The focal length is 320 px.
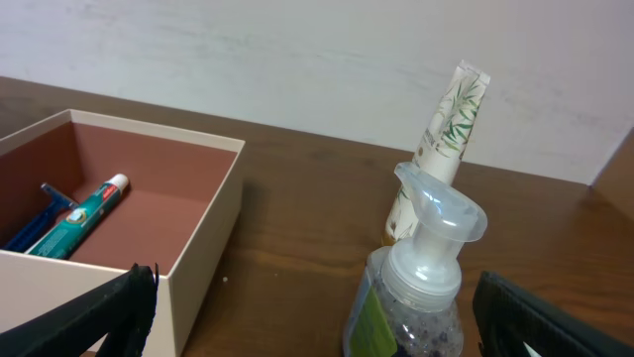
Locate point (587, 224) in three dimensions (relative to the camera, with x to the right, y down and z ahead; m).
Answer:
(0.428, 0.074, 0.498)

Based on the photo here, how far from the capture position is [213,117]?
0.600 m

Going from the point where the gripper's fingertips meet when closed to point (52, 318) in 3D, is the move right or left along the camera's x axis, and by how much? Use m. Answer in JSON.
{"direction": "left", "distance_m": 0.051}

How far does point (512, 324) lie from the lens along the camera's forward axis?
78mm

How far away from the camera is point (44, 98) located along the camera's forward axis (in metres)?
0.547

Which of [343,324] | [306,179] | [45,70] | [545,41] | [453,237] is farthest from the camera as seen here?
[45,70]

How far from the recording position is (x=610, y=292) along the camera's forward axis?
1.219 ft

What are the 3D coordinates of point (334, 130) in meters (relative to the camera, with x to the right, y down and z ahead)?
(0.038, -0.089, 0.613)

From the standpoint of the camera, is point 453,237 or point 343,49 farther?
point 343,49

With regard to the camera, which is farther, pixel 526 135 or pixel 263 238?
pixel 526 135

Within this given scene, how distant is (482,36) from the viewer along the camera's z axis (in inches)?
20.34

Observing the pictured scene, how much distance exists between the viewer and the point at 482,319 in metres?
0.091

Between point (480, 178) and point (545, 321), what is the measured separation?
1.864ft

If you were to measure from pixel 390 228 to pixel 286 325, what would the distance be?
0.149 metres

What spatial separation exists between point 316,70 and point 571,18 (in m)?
0.407

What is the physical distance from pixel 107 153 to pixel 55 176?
5.4cm

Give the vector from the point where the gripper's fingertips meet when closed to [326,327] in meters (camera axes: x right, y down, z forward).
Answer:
(0.011, 0.093, 0.176)

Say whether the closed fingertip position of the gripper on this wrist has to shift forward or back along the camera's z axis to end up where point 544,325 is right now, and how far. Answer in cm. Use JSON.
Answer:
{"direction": "back", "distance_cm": 2.7}

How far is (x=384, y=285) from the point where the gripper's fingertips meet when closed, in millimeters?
90

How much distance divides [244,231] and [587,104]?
62.7cm

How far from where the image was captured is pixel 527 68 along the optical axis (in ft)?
1.766

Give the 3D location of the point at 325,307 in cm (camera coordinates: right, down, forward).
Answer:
(1.0, 11.8, 28.8)

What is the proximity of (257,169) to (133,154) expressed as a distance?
0.165 meters

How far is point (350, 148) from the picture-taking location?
0.590 meters

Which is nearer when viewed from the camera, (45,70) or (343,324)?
(343,324)

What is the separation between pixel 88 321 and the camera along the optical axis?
6.8cm

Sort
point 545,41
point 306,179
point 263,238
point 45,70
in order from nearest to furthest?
point 263,238
point 306,179
point 545,41
point 45,70
